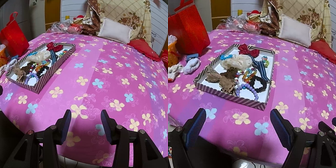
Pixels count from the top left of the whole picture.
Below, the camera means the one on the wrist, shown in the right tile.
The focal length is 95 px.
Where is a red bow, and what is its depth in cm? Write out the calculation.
Pixel: (254, 53)
Opposite edges: (237, 47), (259, 53)
Apparent size = sqrt((259 - 237)^2 + (53 - 47)^2) = 23 px
True size: about 11.6 cm
Distance from the camera = focal length * true size / apparent size = 95 * 11.6 / 23 = 47.9 cm
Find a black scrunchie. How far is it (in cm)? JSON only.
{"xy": [258, 84], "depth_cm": 31.4}
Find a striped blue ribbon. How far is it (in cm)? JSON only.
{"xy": [261, 69], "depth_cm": 35.1}
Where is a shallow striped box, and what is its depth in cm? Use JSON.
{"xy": [239, 100], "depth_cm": 25.0}
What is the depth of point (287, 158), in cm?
4.4
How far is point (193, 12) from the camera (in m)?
0.30
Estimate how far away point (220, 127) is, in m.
0.21
